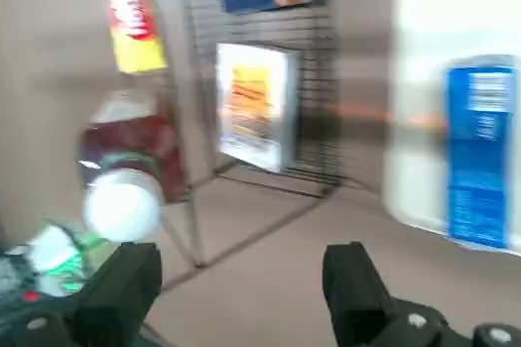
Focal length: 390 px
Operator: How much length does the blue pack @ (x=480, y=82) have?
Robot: It comes to about 18.3 centimetres.
